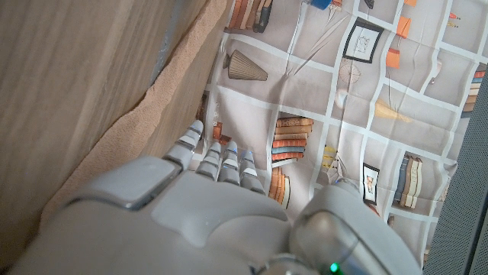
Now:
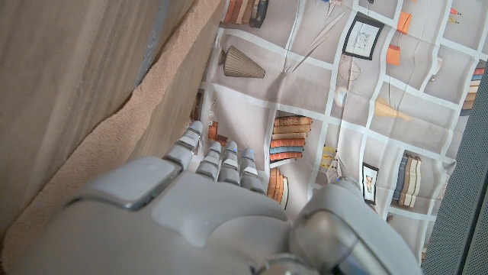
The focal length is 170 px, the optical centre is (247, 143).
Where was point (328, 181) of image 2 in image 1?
[329, 181]
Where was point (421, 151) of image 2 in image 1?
[422, 153]
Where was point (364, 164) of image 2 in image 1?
[364, 165]
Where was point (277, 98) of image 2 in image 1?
[279, 99]
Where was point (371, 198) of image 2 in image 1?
[372, 198]
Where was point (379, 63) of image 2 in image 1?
[379, 66]
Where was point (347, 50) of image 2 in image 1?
[347, 53]
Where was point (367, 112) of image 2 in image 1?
[367, 114]
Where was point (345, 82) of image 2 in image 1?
[346, 84]
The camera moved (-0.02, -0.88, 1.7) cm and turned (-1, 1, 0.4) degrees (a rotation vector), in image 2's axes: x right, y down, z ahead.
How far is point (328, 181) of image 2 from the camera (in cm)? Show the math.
Match in image 1: (329, 181)
Lens distortion: small
Without the rotation = (329, 181) rotated by (1, -1, -0.4) degrees = (325, 177)
Parallax in y = 177 - 181 = -4 px, too small to triangulate
Depth ≈ 50.3 cm
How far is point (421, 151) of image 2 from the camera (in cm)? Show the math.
Match in image 1: (422, 153)
Lens distortion: small
Without the rotation = (422, 153) rotated by (1, -1, -0.4) degrees = (416, 149)
Parallax in x = 416 - 421 = -5 px, too small to triangulate
Depth ≈ 56.2 cm
